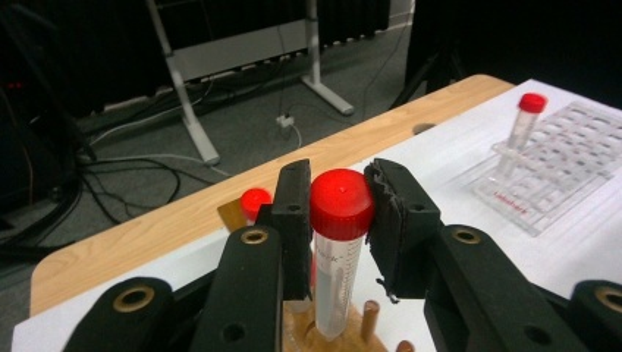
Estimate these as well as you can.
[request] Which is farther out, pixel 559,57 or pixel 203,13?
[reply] pixel 203,13
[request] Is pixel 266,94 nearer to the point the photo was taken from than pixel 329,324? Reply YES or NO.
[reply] NO
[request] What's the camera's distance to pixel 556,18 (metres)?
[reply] 0.99 meters
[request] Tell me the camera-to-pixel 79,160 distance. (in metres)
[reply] 1.50 meters
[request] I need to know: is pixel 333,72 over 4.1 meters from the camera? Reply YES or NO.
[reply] NO
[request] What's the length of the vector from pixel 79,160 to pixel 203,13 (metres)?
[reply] 0.97 meters
